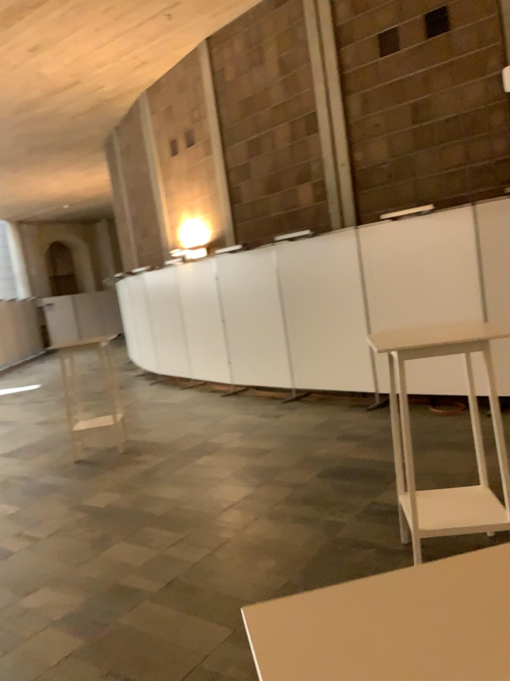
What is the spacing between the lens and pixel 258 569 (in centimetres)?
309

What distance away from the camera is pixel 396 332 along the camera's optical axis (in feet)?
9.39

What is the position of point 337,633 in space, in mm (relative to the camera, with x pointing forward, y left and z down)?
(626, -92, 328)

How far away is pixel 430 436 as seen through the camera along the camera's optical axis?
4773 mm

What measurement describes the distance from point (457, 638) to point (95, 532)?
3.65 metres

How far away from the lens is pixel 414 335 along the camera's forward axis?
9.24 feet

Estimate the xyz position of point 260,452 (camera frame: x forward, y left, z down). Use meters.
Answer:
(4.98, -0.06, 1.04)

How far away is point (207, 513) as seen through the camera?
3889mm

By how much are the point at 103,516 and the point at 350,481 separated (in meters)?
1.79

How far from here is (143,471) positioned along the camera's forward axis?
494 centimetres

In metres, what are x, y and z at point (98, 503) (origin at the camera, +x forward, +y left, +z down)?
(4.37, 1.19, 1.30)

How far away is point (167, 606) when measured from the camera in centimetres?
283

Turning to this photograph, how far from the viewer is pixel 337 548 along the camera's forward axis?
3.18 meters

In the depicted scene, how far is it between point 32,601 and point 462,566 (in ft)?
9.81

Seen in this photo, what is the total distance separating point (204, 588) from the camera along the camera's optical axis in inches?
117

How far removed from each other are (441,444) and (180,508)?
209 cm
